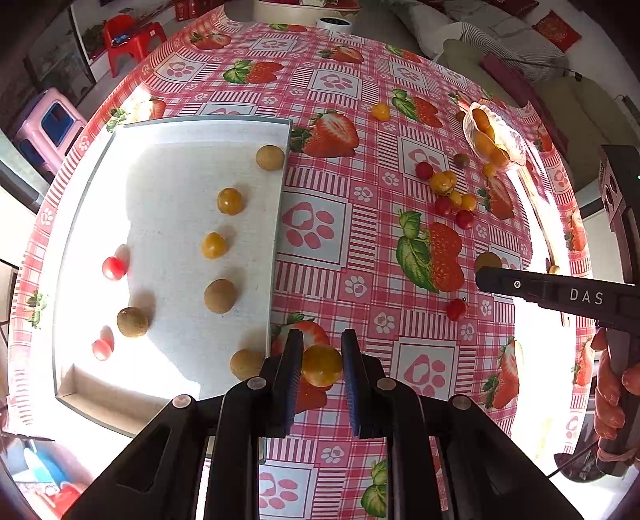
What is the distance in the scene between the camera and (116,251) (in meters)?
0.171

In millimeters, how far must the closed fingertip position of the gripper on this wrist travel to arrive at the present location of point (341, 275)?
87

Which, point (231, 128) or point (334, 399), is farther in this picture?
point (231, 128)

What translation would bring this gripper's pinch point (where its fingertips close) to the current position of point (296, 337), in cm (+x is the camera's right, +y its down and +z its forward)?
(-1.2, -0.5, -2.0)

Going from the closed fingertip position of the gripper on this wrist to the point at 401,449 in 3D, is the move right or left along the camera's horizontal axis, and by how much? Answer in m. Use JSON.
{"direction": "right", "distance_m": 0.021}

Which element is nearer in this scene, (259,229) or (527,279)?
(527,279)

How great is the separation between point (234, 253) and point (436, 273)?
189mm

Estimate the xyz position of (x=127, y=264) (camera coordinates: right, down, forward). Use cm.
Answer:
(-17.5, -0.8, 17.1)

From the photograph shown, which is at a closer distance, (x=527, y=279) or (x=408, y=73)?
(x=527, y=279)

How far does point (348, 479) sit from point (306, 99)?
42.4cm

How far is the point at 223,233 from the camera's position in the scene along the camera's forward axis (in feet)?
0.644

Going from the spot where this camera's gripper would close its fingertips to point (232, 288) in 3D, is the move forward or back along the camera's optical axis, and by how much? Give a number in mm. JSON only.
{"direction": "forward", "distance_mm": 44}

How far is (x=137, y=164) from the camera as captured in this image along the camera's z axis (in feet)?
0.639

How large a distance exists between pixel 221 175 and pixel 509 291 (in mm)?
265

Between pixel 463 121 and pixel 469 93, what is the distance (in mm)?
209

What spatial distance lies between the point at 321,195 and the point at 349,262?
2.73 inches

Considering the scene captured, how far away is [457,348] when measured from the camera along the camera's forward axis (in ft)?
0.697

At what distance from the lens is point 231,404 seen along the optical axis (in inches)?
2.63

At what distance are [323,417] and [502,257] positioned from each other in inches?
10.90

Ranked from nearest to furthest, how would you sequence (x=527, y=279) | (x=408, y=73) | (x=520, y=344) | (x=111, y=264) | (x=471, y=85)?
1. (x=527, y=279)
2. (x=111, y=264)
3. (x=520, y=344)
4. (x=408, y=73)
5. (x=471, y=85)

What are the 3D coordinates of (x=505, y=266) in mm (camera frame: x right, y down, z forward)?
(231, -8, 251)

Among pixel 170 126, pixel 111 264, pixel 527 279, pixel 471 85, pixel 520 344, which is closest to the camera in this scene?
pixel 527 279

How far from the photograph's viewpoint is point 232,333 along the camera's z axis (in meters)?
0.179

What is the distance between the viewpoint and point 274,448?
16.3 cm

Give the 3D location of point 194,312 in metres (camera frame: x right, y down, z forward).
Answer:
(-0.101, 0.031, 0.176)

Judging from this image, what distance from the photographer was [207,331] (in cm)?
17.5

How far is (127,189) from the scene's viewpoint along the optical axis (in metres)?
0.186
